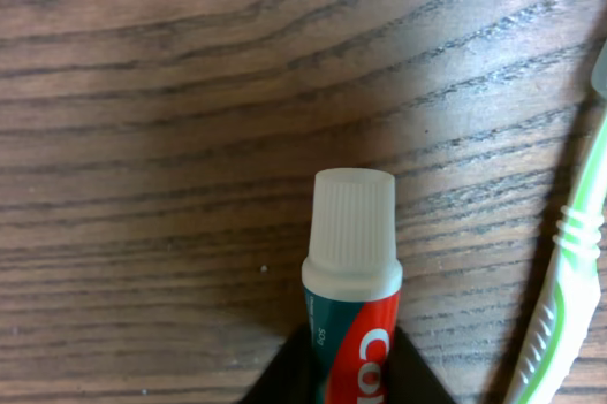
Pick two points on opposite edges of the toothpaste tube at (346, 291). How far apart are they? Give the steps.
Real span ≈ 1.8 cm
Endpoints: (305, 291), (397, 291)
Span in pixels = 397 − 305 = 92 px
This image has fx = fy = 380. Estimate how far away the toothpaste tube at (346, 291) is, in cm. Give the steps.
Depth = focal length × real span ÷ span in pixels = 380 × 1.8 ÷ 92 = 7.4 cm
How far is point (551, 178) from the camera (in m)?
0.087
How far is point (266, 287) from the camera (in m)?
0.098
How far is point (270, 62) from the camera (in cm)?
8.4
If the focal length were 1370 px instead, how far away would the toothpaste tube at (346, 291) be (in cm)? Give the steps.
Depth = focal length × real span ÷ span in pixels = 1370 × 1.8 ÷ 92 = 26.8 cm
